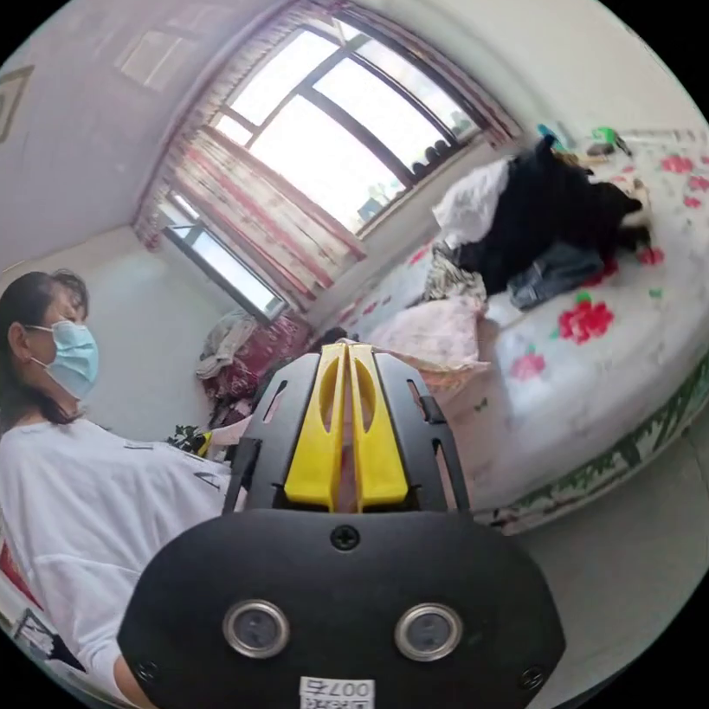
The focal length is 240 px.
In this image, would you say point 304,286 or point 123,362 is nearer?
point 123,362

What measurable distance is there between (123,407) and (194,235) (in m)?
1.697

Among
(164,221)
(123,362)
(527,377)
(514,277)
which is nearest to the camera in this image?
(527,377)

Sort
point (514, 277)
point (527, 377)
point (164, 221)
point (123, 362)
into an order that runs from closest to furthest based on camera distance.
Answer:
point (527, 377), point (514, 277), point (123, 362), point (164, 221)

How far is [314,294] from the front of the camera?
2.155 meters

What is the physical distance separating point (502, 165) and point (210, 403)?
7.247 feet

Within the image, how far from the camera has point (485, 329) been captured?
2.087ft

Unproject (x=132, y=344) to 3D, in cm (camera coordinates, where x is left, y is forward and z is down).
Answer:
(177.7, 146.0, -7.9)

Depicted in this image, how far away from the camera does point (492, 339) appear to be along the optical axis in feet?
1.936

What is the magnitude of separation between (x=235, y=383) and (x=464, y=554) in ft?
6.093

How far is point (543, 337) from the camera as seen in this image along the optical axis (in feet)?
1.519

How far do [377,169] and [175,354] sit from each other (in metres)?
2.320

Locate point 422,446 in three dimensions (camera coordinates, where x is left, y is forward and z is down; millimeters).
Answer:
(-21, 72, 28)

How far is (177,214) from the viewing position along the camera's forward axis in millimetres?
1831

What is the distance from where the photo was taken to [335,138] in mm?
1572

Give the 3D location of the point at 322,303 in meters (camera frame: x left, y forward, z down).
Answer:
(0.293, 2.202, -0.470)

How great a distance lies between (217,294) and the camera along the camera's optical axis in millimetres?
2217

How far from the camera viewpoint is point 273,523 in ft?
0.150

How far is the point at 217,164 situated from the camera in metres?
1.528

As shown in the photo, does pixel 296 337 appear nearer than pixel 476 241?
No

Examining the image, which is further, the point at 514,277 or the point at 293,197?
the point at 293,197

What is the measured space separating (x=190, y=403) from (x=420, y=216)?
7.600ft

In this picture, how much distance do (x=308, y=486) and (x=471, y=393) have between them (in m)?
0.548
